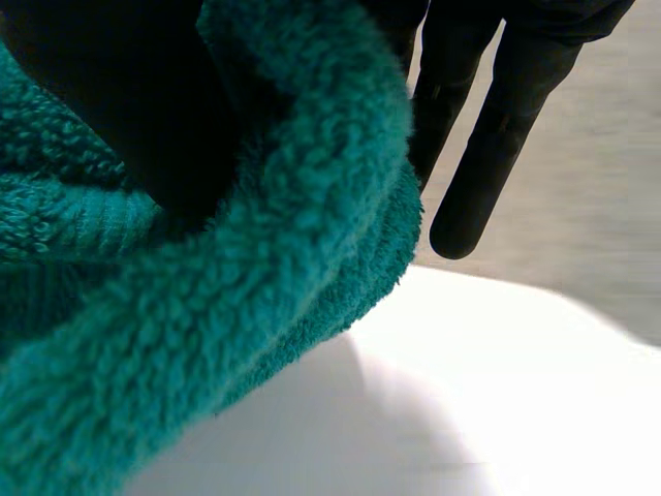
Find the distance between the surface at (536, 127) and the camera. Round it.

Roughly 51 centimeters.

